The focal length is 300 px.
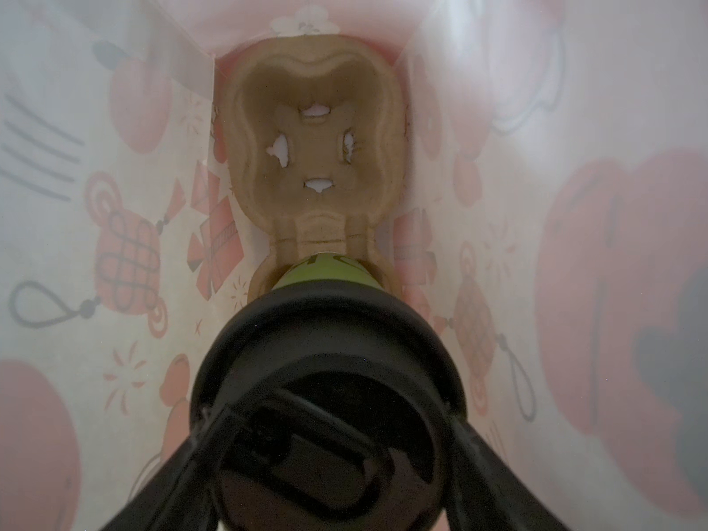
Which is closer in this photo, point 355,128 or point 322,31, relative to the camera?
point 322,31

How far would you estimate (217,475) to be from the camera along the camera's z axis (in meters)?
0.067

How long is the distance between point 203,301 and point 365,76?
0.148 m

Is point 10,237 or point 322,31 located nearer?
point 10,237

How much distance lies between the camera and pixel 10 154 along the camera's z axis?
63 mm

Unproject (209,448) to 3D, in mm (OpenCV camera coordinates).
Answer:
(-31, 36, 63)

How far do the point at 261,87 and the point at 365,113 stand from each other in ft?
0.198

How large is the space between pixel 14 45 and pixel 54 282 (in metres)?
0.055

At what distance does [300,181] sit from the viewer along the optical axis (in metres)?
0.184

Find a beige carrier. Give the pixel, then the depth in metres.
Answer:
(314, 114), 0.181 metres

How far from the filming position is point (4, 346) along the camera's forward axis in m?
0.063

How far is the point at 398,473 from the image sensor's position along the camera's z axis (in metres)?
0.076

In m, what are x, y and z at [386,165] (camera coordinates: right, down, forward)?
(0.018, -0.055, 0.173)

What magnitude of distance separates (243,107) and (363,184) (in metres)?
0.080

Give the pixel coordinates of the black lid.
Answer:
[325,359]

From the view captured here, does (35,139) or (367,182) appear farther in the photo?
(367,182)

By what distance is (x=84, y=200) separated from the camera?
0.084 meters

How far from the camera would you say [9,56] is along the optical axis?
6.1 centimetres

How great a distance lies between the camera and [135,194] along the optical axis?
0.106 meters
